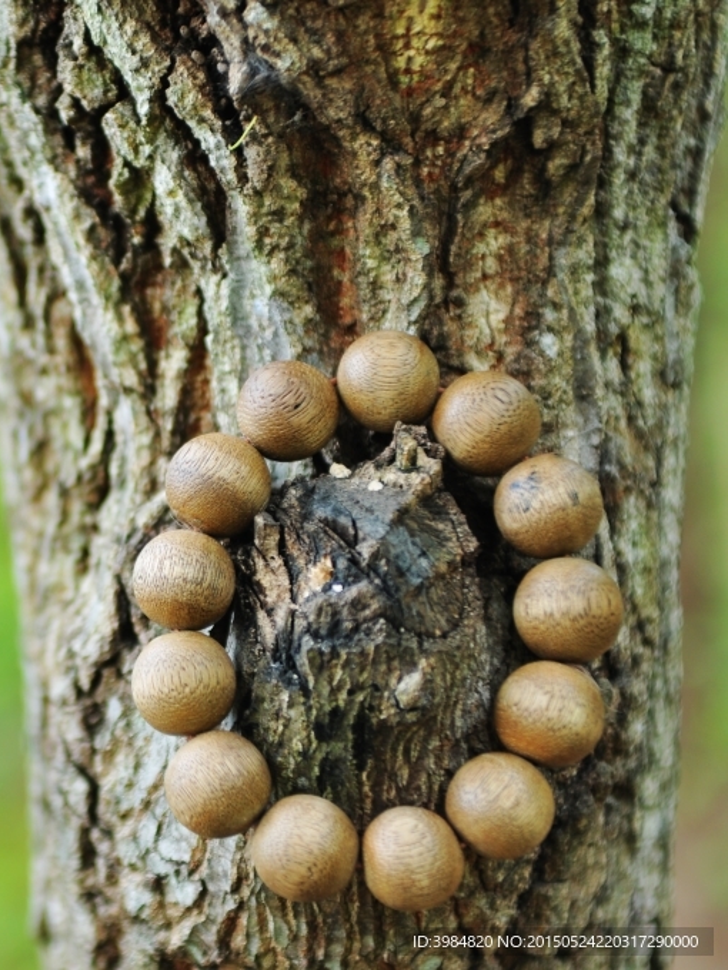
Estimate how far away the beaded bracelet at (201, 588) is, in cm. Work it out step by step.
Edges: (390, 328), (394, 910)
Physical span ≈ 11.2 cm
Span in the image = √((394 − 390)² + (910 − 328)²) = 582 px
Focal length ≈ 4530 px
Depth = focal length × physical span ÷ span in the image = 4530 × 11.2 ÷ 582 = 87.2 cm
